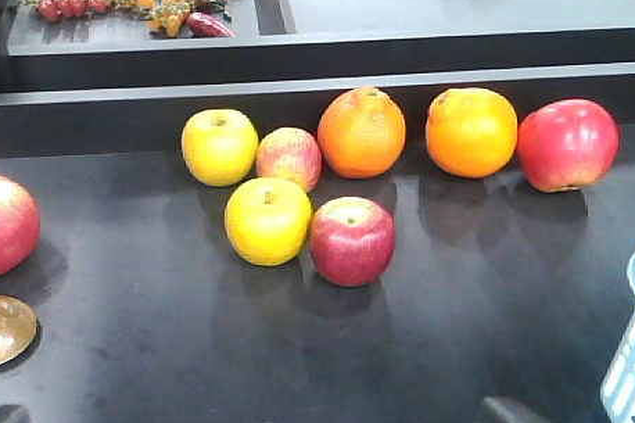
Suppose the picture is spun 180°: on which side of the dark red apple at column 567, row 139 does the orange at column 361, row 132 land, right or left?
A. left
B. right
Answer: B
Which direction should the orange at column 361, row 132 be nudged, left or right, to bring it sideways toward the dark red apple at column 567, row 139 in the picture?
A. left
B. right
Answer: B
